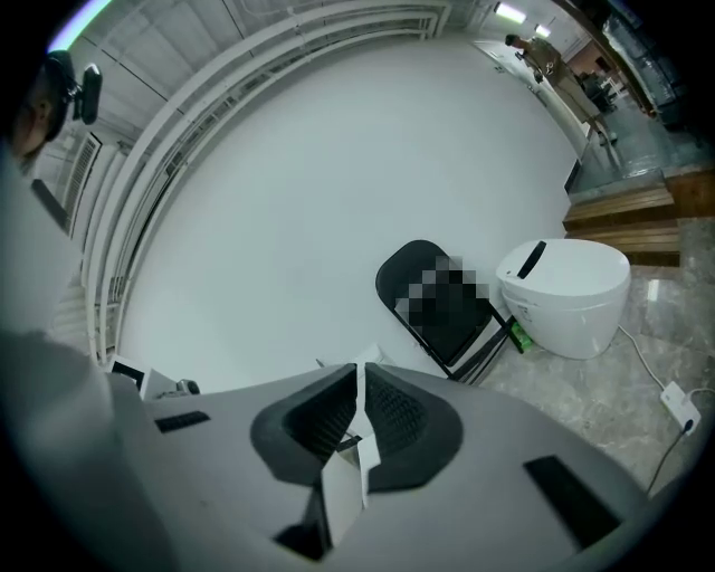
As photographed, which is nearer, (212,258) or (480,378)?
(480,378)

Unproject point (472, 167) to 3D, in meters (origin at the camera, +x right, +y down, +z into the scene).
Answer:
(0.775, -0.767, 0.890)

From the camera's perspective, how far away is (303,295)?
97.7 cm

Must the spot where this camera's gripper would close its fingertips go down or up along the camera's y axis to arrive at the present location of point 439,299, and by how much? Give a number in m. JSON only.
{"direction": "down", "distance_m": 0.051}

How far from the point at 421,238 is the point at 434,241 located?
0.256 feet

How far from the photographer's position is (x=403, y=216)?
928 mm

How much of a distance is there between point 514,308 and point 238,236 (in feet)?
5.615

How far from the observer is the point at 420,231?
931mm

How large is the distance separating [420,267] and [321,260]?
0.555 m

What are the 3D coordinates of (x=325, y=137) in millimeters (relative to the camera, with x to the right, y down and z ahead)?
(-208, -931, 906)

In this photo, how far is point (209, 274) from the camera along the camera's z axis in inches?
39.29

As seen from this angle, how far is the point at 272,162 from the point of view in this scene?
0.929 meters

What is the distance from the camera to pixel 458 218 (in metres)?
0.918

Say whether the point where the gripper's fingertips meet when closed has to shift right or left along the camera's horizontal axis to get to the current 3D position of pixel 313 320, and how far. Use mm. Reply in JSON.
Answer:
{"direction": "left", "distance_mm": 258}

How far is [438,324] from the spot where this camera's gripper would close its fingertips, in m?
0.850

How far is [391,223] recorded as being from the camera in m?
0.933

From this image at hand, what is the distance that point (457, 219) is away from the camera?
0.918m

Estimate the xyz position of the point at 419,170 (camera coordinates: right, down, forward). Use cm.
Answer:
(38.3, -67.9, 90.5)

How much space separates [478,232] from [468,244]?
0.366 feet

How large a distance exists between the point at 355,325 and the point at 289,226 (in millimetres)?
714

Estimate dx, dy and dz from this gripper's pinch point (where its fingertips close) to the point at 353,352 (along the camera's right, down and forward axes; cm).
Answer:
(-1.7, 39.1, 88.2)

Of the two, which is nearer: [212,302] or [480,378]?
[480,378]

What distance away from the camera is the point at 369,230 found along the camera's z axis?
0.940m

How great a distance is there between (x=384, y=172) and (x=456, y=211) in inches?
19.62
